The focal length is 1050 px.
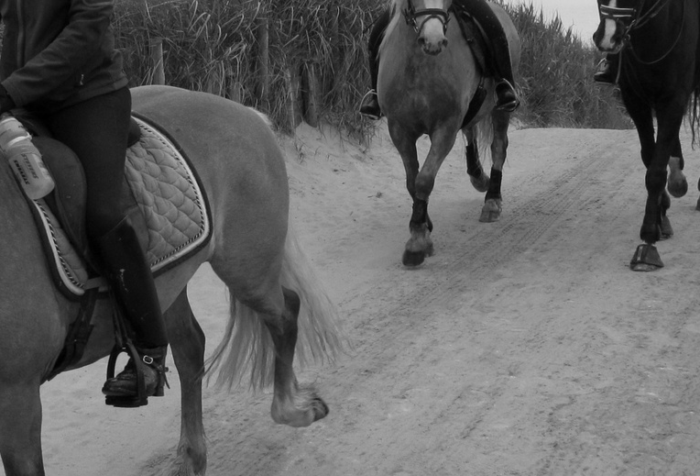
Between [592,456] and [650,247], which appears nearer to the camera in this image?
[592,456]

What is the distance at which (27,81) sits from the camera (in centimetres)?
326

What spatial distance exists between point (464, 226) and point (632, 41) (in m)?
2.14

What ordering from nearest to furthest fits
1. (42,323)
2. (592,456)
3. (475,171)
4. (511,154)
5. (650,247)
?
(42,323) < (592,456) < (650,247) < (475,171) < (511,154)

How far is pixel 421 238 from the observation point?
8172 mm

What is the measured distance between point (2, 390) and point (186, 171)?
1267mm

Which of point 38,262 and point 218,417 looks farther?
point 218,417

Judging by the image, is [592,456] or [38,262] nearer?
[38,262]

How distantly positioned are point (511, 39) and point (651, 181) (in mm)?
2277

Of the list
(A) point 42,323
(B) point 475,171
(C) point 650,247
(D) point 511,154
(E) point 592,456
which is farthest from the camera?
(D) point 511,154

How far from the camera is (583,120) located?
684 inches

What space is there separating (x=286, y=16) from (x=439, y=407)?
5.49 m

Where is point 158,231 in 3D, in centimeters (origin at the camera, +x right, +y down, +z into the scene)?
(-71, -2, 389)

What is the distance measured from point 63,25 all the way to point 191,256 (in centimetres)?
103

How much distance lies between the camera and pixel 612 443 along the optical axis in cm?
500

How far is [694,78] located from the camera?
8.40 m

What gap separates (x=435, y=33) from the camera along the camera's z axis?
7779 millimetres

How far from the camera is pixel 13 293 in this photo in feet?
10.4

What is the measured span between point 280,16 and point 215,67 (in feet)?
3.78

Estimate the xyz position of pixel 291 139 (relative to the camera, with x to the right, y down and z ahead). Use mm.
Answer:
(-562, -942, 10119)

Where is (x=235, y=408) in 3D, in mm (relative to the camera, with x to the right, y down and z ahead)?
(-615, 912, 5593)

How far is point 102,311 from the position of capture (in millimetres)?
3671

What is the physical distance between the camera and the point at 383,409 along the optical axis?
547 cm
